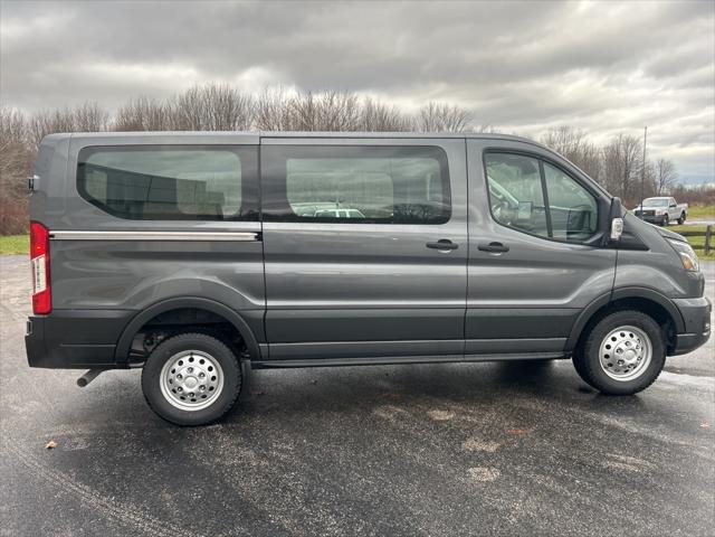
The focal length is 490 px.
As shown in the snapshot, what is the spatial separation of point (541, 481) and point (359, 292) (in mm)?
1752

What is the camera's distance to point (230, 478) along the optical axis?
3045mm

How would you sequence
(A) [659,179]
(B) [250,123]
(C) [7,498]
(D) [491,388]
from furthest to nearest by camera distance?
(A) [659,179] → (B) [250,123] → (D) [491,388] → (C) [7,498]

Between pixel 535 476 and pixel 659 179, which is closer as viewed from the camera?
pixel 535 476

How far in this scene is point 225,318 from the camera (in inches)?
145

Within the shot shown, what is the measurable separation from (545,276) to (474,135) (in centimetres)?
128

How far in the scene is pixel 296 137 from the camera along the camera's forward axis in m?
3.78

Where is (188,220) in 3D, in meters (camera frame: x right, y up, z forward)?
(-1.23, 0.35, 3.60)

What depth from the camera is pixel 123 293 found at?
3578 mm

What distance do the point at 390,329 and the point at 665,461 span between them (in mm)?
2022

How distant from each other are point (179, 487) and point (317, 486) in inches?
32.6

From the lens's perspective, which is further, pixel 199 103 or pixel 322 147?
pixel 199 103

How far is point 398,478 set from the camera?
3016mm

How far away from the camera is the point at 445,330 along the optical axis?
3936 millimetres

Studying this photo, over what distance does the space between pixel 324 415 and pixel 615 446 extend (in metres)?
2.12

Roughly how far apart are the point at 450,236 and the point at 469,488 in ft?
5.90

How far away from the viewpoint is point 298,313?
3.75 meters

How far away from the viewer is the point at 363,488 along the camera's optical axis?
2.92 metres

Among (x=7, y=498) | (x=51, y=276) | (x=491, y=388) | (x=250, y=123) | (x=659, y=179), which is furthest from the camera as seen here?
(x=659, y=179)

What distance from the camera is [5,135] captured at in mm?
34312

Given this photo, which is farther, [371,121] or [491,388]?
[371,121]

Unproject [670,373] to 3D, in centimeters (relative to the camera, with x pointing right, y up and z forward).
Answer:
(318, -106, 500)

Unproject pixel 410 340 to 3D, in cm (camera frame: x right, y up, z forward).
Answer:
(42, -57, 391)
